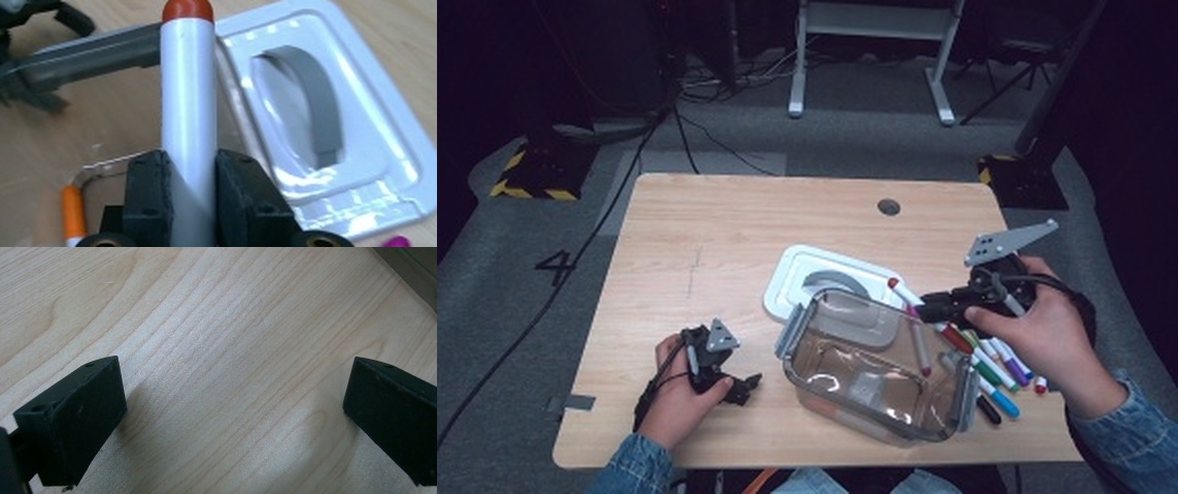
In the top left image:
| nearer the camera, the white lid located at (354, 110) or the red cap located at (186, 8) | the red cap |
| nearer the camera, the point at (219, 166) or the point at (407, 94) | the point at (219, 166) |
| nearer the camera, the point at (410, 49) or the point at (354, 190) | the point at (354, 190) |
